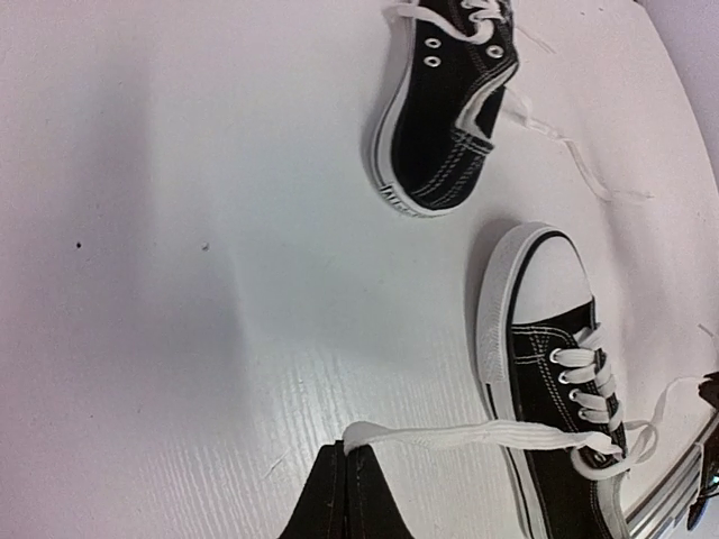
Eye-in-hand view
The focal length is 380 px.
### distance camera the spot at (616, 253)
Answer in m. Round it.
around 0.29 meters

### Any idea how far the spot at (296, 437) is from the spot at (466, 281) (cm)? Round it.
around 14 centimeters

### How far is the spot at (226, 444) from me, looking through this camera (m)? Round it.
around 0.17 meters

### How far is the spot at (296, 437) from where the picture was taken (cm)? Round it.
around 18 centimeters

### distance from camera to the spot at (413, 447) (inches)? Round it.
around 8 inches

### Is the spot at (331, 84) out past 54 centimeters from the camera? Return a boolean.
false

